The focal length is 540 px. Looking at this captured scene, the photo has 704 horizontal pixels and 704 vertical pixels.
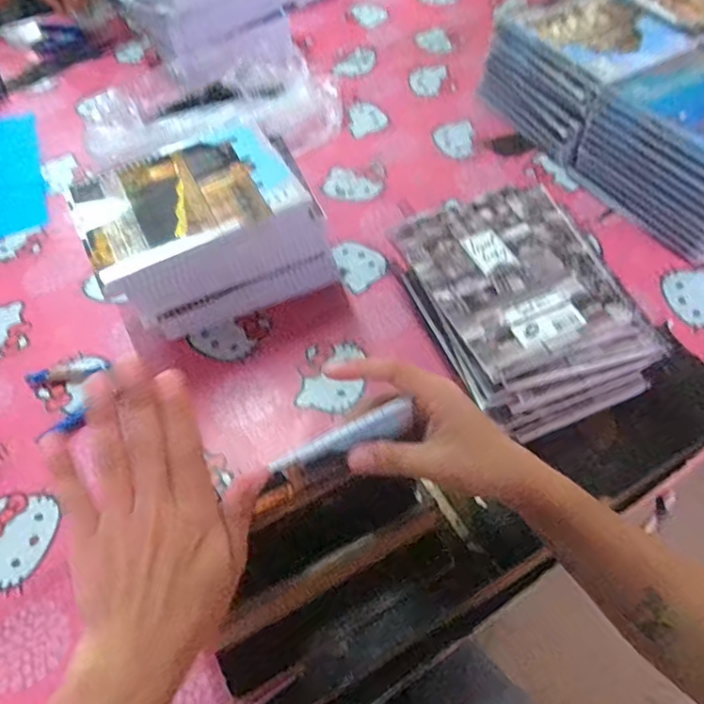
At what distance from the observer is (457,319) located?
0.483 metres

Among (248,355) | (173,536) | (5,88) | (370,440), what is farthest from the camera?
(5,88)

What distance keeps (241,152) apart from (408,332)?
9.90 inches

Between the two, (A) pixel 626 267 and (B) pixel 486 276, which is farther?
(A) pixel 626 267

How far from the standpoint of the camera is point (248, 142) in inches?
22.16

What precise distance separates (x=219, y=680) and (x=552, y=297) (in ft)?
1.362

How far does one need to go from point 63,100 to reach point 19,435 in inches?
24.20

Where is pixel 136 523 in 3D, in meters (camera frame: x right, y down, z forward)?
(-0.115, 0.092, 0.291)

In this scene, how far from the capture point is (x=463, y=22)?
38.28 inches

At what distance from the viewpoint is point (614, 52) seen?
0.679 metres

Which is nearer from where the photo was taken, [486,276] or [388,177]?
[486,276]

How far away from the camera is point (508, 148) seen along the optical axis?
74.2 centimetres

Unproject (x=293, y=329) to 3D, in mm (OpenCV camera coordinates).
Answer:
(-65, -24, 597)

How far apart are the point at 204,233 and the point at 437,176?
0.375 metres

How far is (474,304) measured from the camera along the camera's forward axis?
0.492m

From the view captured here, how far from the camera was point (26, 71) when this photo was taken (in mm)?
937

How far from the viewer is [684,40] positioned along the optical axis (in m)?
0.666

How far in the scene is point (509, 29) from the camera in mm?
731

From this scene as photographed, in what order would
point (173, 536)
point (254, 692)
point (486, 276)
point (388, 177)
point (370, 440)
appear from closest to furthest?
point (173, 536)
point (370, 440)
point (254, 692)
point (486, 276)
point (388, 177)

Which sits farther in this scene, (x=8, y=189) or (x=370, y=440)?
(x=8, y=189)

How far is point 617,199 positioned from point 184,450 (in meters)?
0.601

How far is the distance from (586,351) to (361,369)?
0.230m

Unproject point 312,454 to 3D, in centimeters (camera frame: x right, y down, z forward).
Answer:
(-2.6, 6.5, 34.8)
